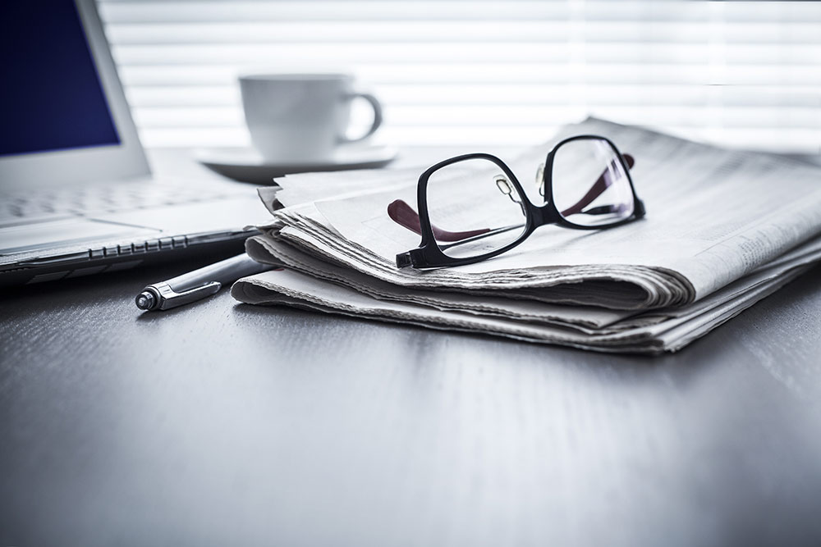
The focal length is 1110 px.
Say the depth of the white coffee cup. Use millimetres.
864mm
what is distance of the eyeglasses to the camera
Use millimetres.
625mm
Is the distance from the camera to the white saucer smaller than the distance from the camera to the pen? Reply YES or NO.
NO
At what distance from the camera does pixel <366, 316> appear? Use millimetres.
532mm
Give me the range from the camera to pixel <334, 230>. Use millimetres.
552mm
